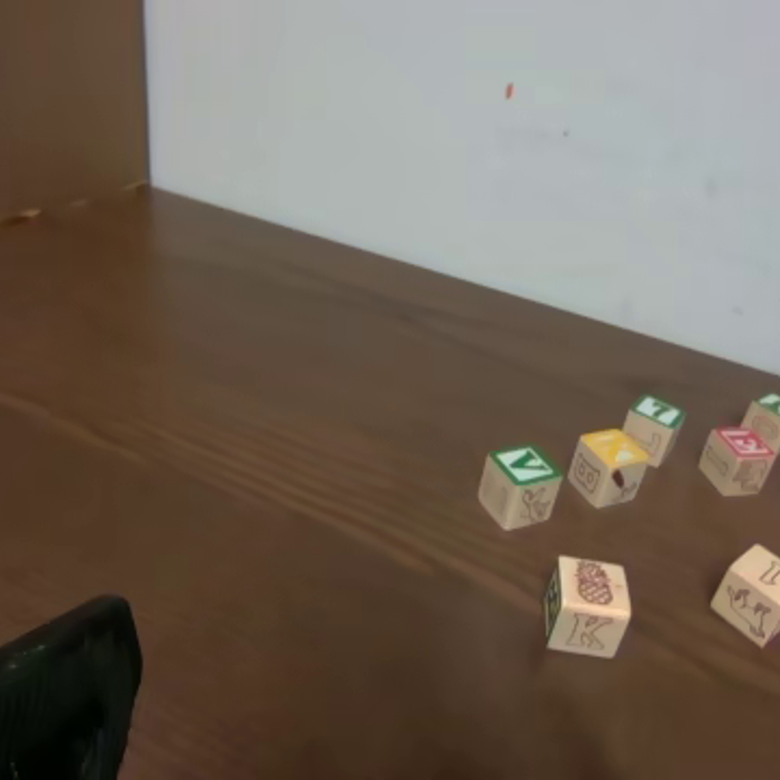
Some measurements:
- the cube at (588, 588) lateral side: right
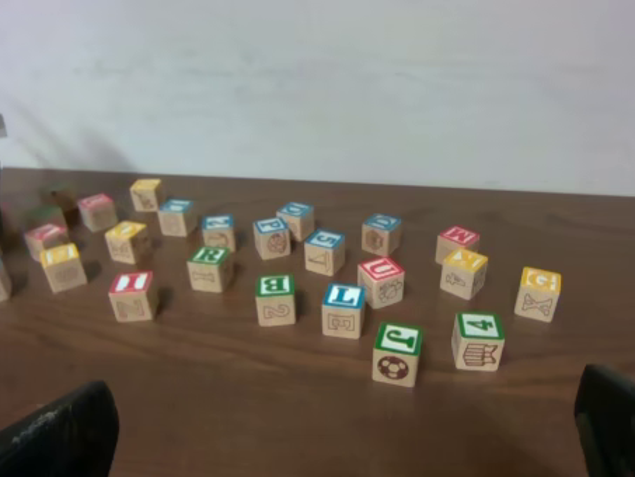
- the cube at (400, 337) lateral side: right
